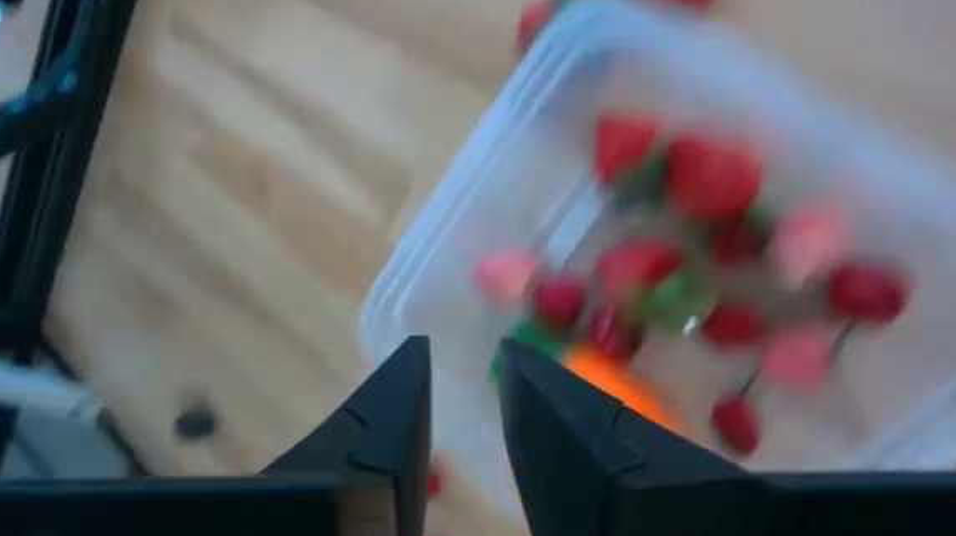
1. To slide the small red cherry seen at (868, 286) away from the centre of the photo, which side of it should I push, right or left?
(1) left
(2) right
1
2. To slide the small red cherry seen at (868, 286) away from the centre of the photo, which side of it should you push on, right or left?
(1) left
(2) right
1
